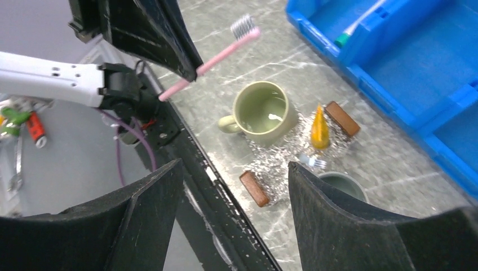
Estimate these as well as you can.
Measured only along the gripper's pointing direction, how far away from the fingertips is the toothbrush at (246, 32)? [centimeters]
approx. 9.6 centimeters
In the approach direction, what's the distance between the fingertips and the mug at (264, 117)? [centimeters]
approx. 25.4 centimeters
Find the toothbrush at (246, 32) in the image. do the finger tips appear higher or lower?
lower
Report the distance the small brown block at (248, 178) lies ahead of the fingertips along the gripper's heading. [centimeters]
approx. 11.5 centimeters
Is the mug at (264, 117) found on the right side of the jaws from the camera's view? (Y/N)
Y
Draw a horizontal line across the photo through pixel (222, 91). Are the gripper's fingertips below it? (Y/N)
Y
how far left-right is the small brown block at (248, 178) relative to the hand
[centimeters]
right 1.3 centimeters
